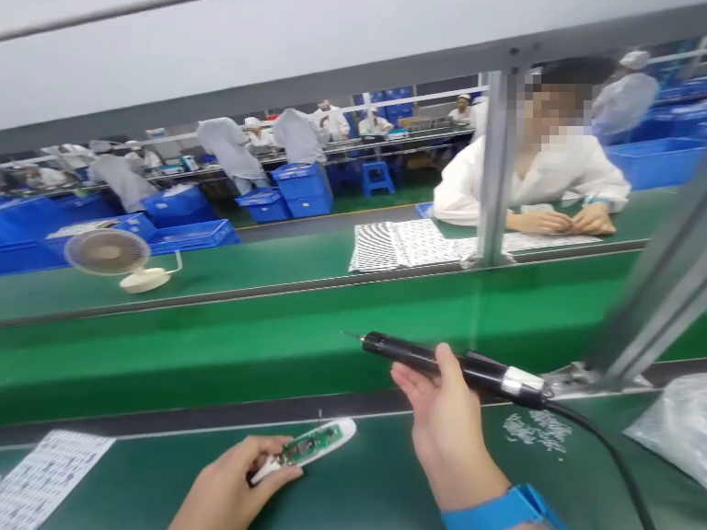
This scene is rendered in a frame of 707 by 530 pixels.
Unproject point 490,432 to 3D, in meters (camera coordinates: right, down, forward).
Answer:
(0.159, 0.259, 0.323)

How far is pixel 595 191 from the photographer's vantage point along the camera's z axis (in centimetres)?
75.0

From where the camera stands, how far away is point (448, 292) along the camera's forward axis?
58.1 cm

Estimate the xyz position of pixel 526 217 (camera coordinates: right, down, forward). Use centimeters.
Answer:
(43.3, -15.7, 68.9)

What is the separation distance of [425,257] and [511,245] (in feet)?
0.693

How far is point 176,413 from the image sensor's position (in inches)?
17.65

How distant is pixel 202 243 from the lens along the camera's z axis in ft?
7.371

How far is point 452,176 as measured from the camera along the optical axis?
863 millimetres

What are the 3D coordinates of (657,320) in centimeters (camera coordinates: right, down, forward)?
(26.1, 6.4, 23.0)

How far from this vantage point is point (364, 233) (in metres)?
0.882

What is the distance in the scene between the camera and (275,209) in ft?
11.377

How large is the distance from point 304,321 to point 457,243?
473 millimetres

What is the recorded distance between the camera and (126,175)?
3.855 meters

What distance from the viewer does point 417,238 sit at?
81.1 centimetres
